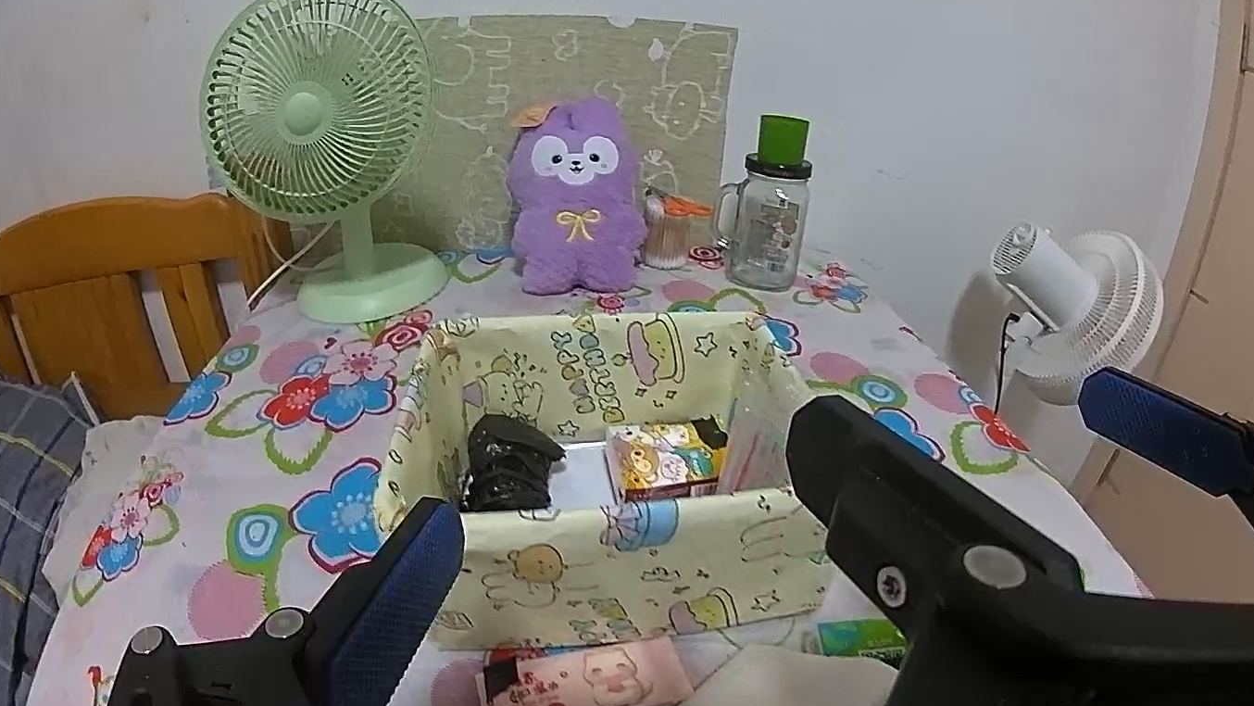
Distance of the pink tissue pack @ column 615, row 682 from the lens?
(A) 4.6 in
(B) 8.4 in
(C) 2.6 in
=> B
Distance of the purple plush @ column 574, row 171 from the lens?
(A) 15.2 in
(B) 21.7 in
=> B
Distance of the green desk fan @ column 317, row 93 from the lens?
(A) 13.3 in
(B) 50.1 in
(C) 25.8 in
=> A
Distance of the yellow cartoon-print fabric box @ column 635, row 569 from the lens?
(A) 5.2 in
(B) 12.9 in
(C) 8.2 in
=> C
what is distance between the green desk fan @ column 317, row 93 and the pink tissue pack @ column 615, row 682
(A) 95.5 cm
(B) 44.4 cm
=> B
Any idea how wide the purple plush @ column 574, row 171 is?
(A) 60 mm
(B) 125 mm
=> B
